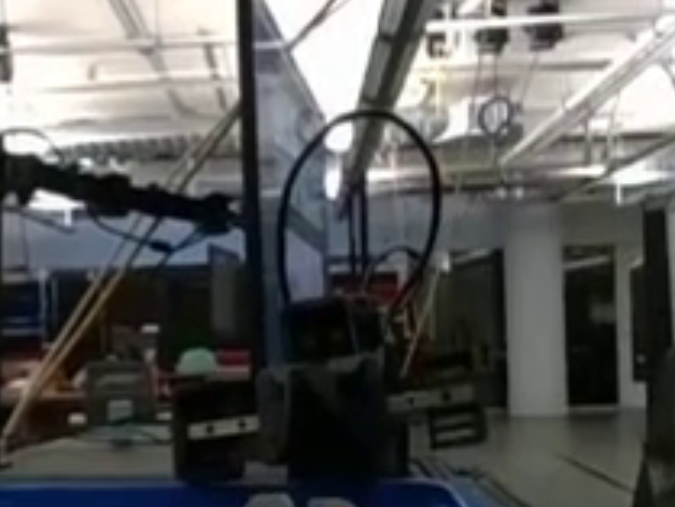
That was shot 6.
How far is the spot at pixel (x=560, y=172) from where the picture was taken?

5331 mm

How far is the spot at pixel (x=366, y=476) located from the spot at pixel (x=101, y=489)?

165 mm

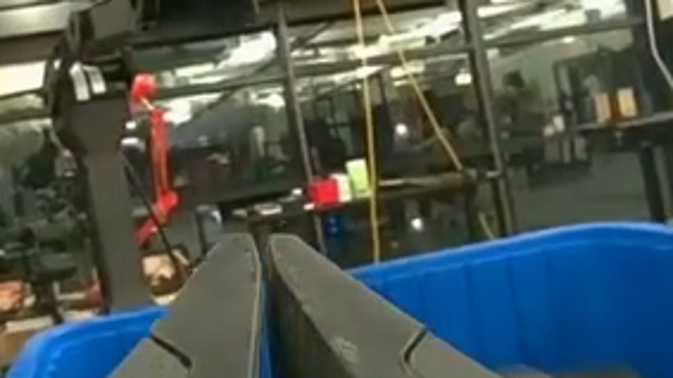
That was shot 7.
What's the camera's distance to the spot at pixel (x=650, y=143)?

4080 mm

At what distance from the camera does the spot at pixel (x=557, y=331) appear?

613 mm

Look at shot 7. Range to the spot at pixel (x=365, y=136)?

4866 mm

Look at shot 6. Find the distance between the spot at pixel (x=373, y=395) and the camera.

678 mm

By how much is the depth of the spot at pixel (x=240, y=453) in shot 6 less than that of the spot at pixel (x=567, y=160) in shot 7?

4411 mm

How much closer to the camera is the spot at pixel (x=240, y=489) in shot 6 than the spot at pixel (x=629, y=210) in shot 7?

4526 mm

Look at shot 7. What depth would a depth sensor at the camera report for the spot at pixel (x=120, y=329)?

529 mm

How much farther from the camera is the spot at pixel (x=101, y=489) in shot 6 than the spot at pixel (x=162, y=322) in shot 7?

541 mm

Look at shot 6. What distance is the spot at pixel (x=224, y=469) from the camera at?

659 mm

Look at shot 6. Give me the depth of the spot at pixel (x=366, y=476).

651 mm

